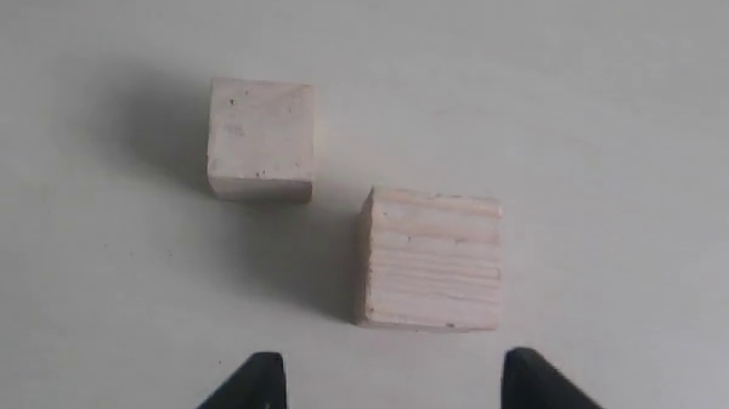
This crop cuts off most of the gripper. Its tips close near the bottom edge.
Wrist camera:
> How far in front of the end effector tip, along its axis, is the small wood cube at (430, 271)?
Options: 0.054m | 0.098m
0.098m
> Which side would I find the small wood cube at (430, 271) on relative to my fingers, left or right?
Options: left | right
right
